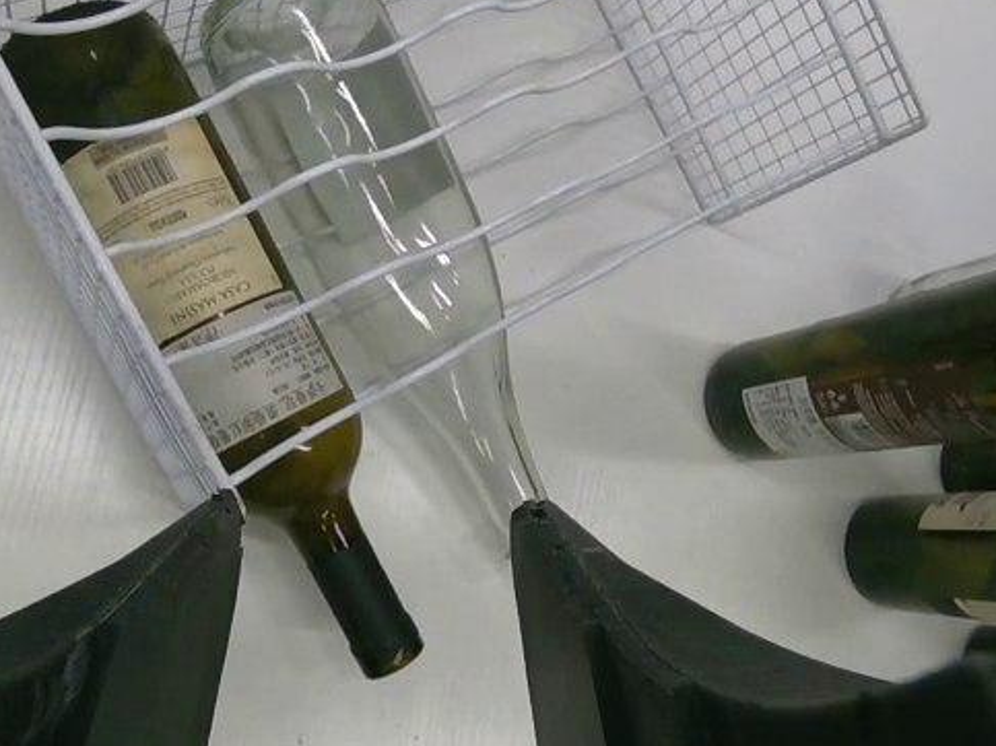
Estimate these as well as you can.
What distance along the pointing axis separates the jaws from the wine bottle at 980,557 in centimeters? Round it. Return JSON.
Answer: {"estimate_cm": 14}
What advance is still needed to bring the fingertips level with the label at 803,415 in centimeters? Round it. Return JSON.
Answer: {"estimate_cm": 19}
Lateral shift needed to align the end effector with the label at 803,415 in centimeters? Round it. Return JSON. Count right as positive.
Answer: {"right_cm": 21}
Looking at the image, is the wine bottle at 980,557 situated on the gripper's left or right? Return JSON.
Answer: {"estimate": "right"}
